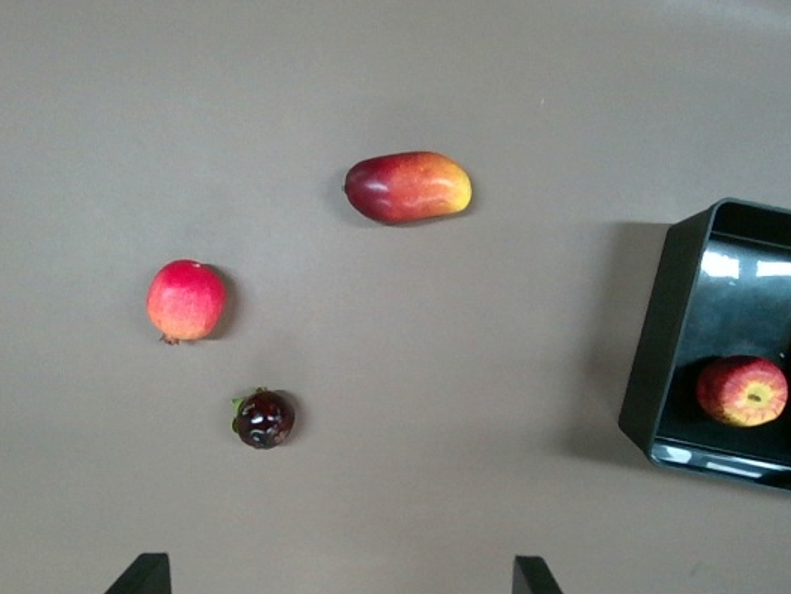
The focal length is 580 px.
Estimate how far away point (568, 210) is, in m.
0.59
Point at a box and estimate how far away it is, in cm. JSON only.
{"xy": [748, 270], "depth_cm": 59.6}
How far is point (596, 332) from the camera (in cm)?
61.1
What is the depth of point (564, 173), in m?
0.59
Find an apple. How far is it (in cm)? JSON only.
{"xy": [740, 389], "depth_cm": 54.7}
